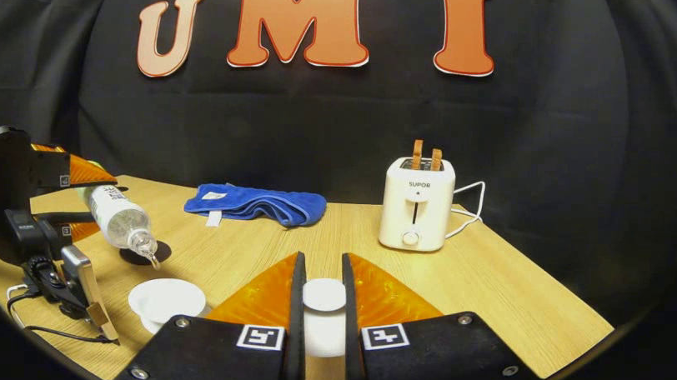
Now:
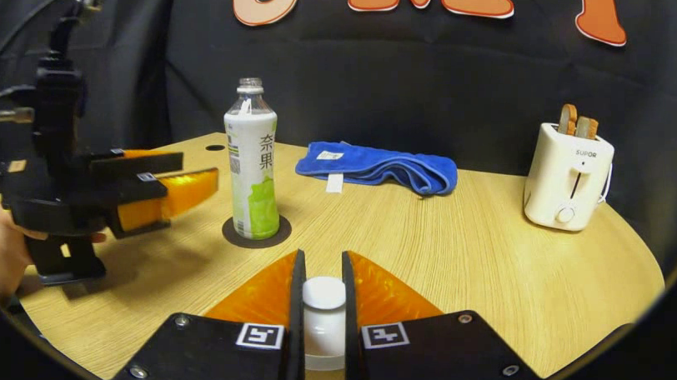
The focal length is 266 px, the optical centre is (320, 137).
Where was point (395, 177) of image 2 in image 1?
[265, 212]
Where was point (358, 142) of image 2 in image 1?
[240, 184]
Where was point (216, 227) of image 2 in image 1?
[119, 255]
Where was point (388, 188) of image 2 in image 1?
[259, 222]
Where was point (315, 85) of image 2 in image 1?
[199, 133]
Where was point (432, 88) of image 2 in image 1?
[295, 134]
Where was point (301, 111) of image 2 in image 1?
[190, 156]
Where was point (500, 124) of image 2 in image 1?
[360, 161]
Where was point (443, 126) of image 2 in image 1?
[308, 165]
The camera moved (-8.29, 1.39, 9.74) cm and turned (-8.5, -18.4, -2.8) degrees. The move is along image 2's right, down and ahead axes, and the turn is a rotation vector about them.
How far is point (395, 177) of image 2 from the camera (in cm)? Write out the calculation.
Same point in image 1: (265, 212)
Lens distortion: too large to triangulate
Depth ≈ 47.4 cm
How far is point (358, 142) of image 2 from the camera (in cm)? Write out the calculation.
Same point in image 1: (240, 184)
Lens distortion: too large to triangulate
Depth ≈ 60.6 cm
